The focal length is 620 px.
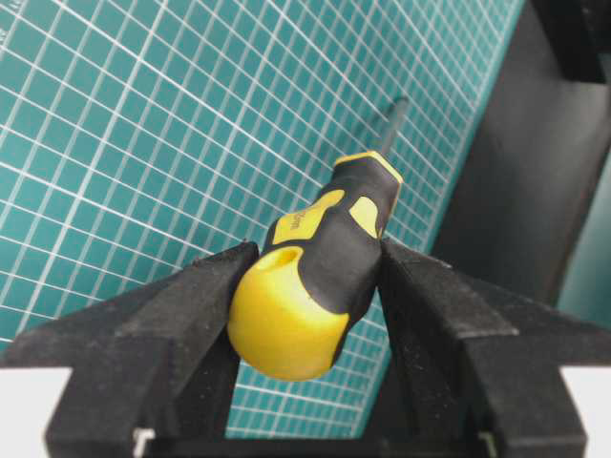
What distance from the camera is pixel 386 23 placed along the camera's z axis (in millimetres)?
267

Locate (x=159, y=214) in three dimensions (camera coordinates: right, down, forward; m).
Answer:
(-0.049, -0.008, 0.212)

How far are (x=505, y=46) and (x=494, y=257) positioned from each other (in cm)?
13.7

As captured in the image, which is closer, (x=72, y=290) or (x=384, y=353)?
(x=72, y=290)

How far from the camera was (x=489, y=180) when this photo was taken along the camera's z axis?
0.375 metres

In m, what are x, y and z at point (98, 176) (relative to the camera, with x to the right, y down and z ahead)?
(-0.063, -0.019, 0.192)

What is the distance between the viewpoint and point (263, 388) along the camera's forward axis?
0.281 meters

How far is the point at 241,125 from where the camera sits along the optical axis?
226 mm

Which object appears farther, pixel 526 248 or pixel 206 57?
pixel 526 248

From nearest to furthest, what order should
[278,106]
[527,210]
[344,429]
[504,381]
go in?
1. [504,381]
2. [278,106]
3. [344,429]
4. [527,210]

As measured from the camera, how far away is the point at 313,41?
0.789 ft

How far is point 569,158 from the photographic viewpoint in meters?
0.451

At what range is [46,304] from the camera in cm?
19.2

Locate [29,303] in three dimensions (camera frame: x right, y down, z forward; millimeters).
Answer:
(-83, 20, 188)

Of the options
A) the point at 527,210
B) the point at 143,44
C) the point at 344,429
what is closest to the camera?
the point at 143,44

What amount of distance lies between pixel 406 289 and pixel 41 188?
11.4cm

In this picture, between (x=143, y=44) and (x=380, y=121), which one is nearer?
(x=143, y=44)

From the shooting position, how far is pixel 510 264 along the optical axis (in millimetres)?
431

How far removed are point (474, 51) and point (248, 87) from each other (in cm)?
15.2

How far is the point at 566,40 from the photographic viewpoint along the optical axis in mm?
389

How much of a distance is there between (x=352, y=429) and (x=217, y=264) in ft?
0.790
